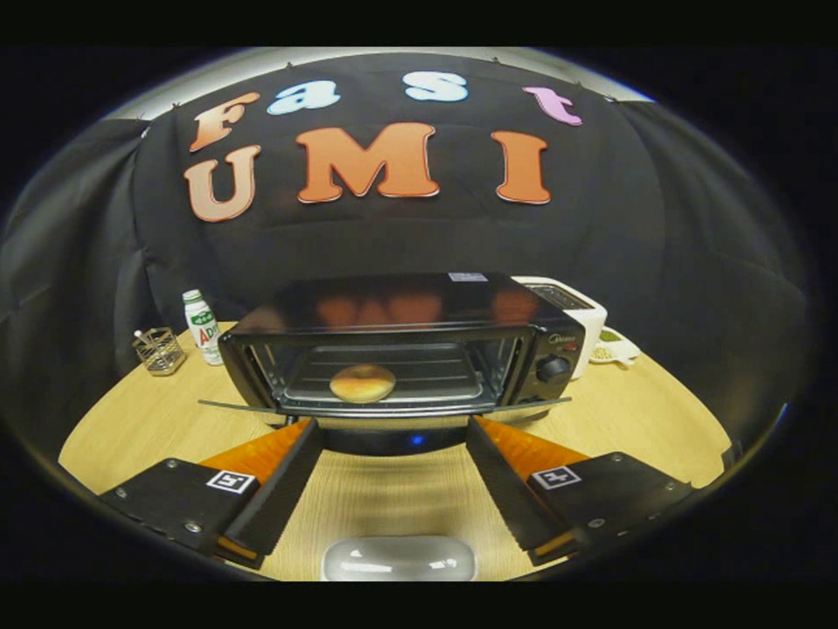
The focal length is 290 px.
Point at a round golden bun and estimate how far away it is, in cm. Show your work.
Location: (363, 383)
Endpoints: (330, 383), (394, 383)
Span in pixels = 394 − 330 = 64 px
Real span ≈ 7.4 cm
Distance = focal length × real span / span in pixels = 290 × 7.4 / 64 = 33.5 cm
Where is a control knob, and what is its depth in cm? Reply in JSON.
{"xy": [552, 369], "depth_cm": 24.3}
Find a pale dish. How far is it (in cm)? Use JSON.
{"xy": [613, 350], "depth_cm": 47.7}
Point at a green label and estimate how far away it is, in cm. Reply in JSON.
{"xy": [202, 328], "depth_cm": 50.5}
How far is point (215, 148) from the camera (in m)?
0.648
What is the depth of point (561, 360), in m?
0.241
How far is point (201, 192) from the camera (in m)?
0.737
